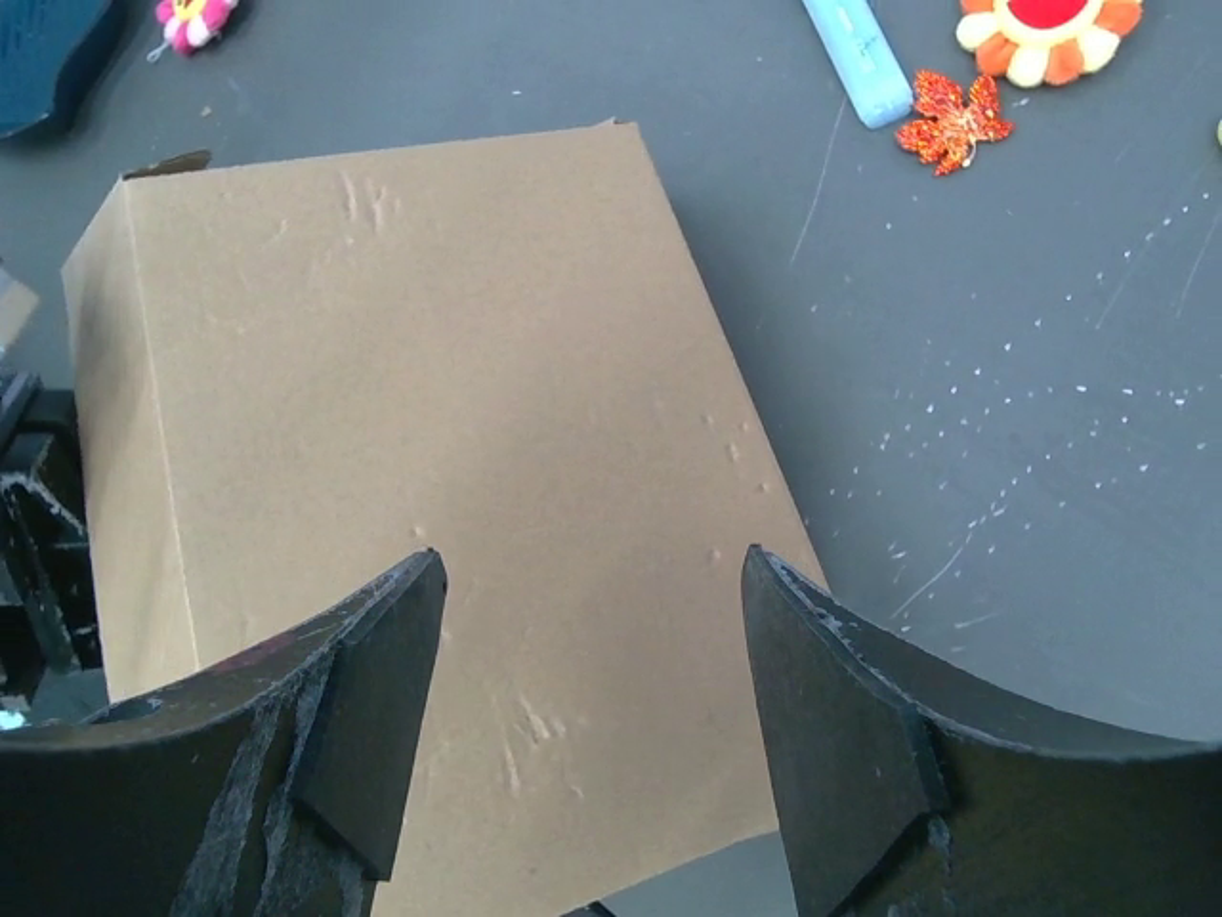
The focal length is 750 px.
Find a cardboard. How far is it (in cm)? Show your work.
Location: (354, 362)
Edges: (96, 574), (789, 497)
Size in pixels = sqrt((789 - 96)^2 + (574 - 497)^2) = 697 px
Real size: about 22.7 cm
Distance from the camera = focal length * real size / size in pixels = 750 * 22.7 / 697 = 24.4 cm
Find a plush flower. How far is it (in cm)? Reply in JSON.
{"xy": [1033, 42], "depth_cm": 30.6}
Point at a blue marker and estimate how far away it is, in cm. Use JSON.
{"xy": [867, 67], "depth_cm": 32.6}
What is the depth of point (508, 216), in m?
0.260
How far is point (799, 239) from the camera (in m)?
0.329
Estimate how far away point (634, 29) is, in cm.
37.5
